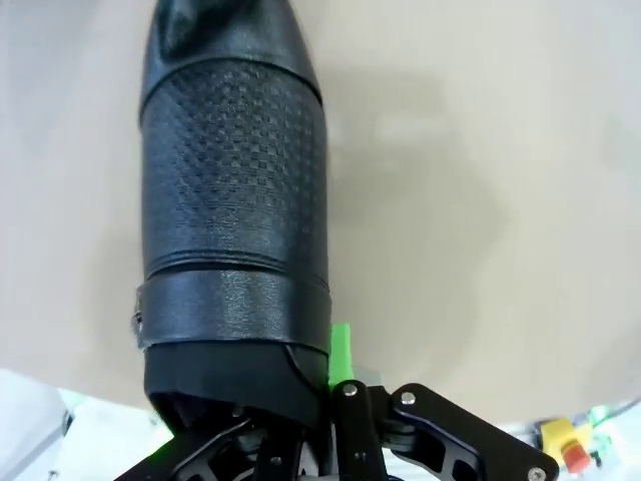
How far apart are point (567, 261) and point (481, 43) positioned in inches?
5.47

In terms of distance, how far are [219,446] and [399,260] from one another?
13.7 cm

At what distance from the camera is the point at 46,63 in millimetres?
156

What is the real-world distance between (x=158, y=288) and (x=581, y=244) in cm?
22.9

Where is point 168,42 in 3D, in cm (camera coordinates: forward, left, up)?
(12.1, 6.2, 8.2)

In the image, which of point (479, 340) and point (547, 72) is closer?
point (547, 72)

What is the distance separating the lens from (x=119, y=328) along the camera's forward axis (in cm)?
22.2

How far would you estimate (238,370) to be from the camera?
0.10m

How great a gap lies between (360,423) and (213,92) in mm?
117

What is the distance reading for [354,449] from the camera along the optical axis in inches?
3.16

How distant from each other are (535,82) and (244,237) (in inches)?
6.52

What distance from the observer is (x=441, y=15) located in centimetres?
14.6

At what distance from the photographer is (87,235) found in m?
0.20

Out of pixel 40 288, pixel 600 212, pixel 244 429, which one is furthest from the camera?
pixel 40 288

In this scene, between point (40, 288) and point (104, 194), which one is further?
point (40, 288)

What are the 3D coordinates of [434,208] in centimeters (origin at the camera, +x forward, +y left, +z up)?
(18.3, -5.8, 2.0)

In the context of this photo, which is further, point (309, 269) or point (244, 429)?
point (309, 269)

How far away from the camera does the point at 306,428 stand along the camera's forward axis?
0.10m

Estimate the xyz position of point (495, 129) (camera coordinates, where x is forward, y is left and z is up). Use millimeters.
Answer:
(166, -89, 60)

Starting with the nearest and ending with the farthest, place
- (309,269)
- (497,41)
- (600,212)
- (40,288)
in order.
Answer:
1. (309,269)
2. (497,41)
3. (600,212)
4. (40,288)

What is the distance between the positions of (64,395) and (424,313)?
55.3 cm

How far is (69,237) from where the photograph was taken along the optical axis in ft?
0.65

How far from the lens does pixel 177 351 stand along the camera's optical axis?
0.10 metres
